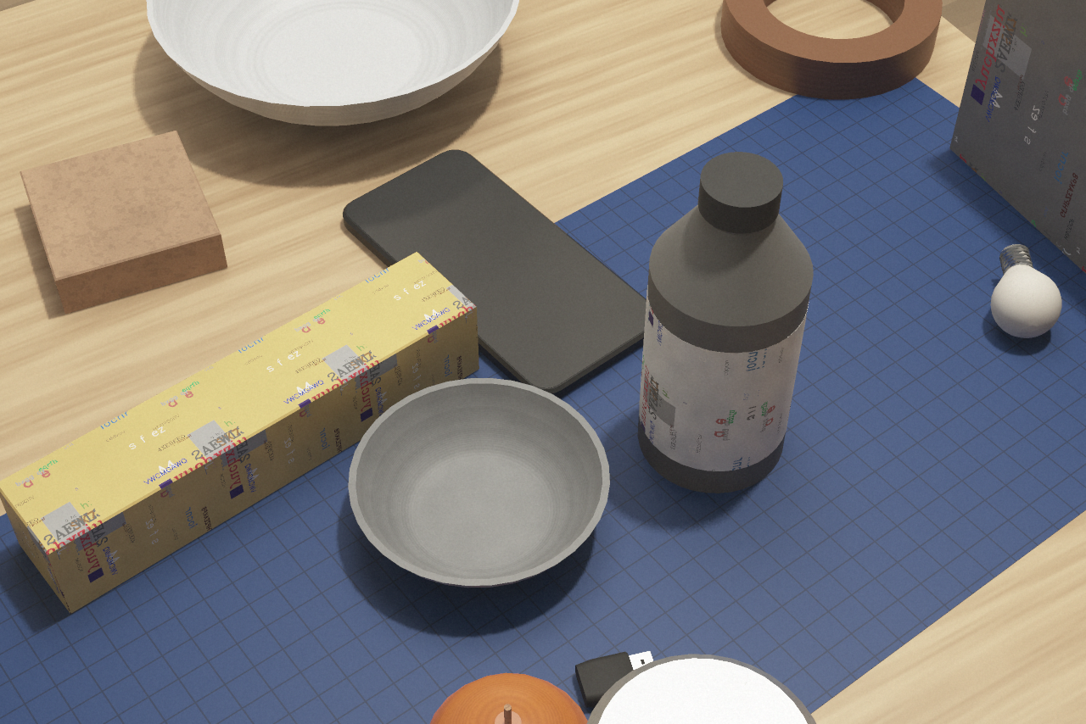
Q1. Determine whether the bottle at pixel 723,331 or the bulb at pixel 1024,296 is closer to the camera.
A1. the bottle

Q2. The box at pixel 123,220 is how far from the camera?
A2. about 29.9 inches

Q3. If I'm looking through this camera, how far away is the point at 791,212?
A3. about 31.4 inches

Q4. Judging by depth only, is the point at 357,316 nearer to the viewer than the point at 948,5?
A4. yes

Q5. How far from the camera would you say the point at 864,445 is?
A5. about 27.6 inches

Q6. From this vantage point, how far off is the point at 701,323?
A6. about 24.0 inches

